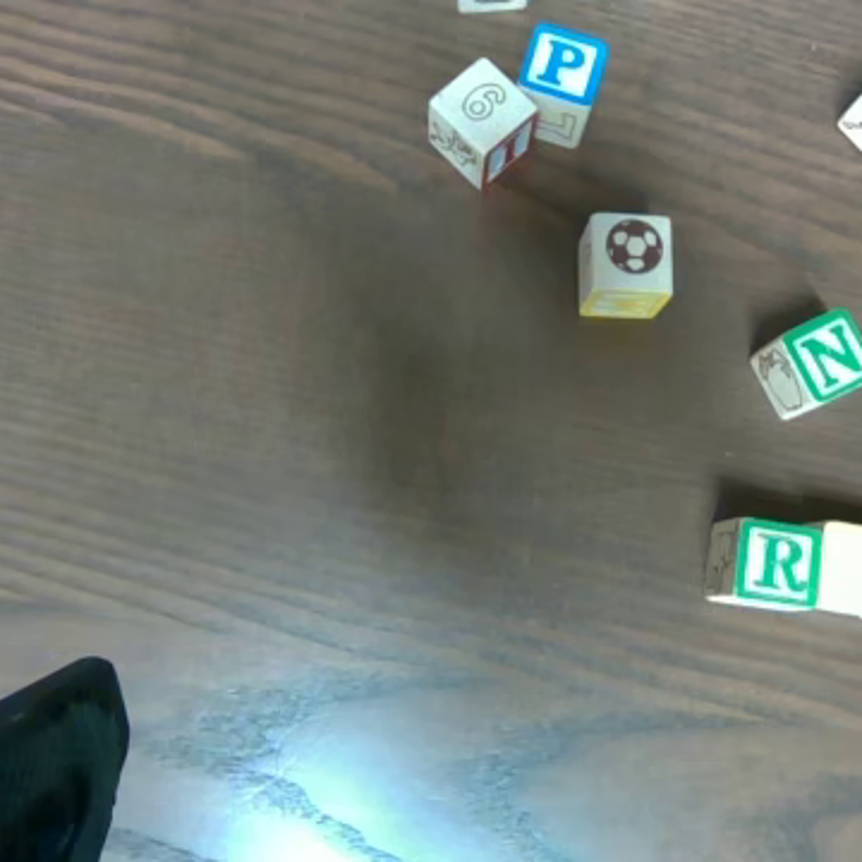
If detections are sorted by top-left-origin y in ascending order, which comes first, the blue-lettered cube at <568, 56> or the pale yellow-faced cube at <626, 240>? the blue-lettered cube
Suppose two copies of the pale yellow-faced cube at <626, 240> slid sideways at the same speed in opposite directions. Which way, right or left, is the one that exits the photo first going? right
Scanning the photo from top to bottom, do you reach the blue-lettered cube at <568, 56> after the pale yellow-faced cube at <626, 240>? no
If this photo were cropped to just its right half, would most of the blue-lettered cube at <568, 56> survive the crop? yes
